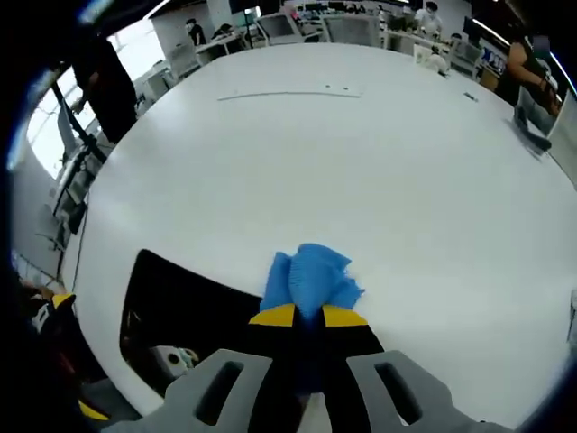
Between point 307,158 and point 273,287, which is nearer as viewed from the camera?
point 273,287

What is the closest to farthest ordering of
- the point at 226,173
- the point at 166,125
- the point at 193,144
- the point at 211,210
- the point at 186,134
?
1. the point at 211,210
2. the point at 226,173
3. the point at 193,144
4. the point at 186,134
5. the point at 166,125

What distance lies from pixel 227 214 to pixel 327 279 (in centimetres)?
12.2

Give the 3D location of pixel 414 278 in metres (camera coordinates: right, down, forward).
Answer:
(0.096, 0.048, 0.135)

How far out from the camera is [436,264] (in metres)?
0.136

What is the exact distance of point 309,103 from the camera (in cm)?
26.4

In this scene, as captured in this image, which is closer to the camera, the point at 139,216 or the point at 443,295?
the point at 443,295

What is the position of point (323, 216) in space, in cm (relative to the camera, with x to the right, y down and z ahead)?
(2.1, -0.4, 17.0)

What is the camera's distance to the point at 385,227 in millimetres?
158

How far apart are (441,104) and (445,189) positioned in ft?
0.866

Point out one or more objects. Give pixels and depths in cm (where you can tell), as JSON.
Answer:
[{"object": "mirror", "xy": [180, 311]}, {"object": "blue cloth", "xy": [311, 280], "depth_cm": 11.2}]

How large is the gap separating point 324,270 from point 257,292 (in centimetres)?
6.4

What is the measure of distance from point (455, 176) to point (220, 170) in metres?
0.296

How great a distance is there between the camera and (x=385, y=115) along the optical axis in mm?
236

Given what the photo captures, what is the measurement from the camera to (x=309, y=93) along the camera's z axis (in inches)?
11.12

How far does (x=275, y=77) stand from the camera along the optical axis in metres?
0.345

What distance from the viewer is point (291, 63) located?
395 mm

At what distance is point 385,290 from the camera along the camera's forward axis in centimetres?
13.5
